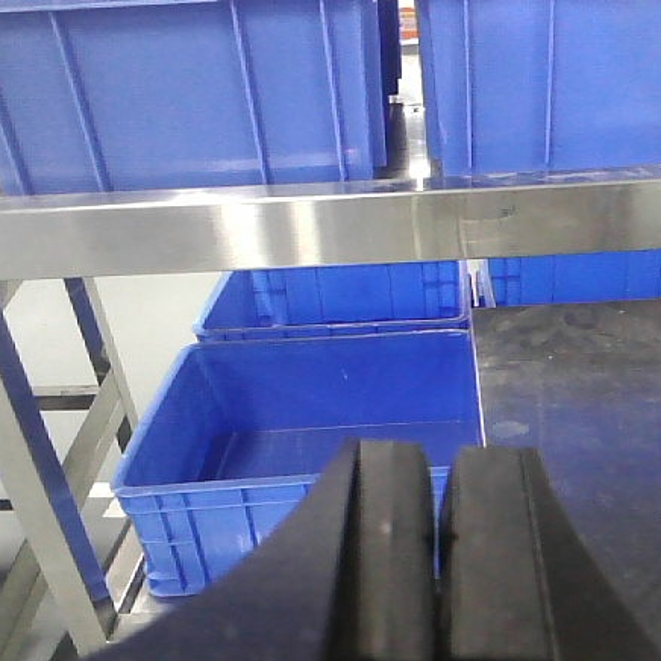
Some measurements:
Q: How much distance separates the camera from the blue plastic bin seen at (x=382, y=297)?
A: ~145.7 centimetres
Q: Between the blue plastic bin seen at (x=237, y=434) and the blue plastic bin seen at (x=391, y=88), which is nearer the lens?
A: the blue plastic bin seen at (x=391, y=88)
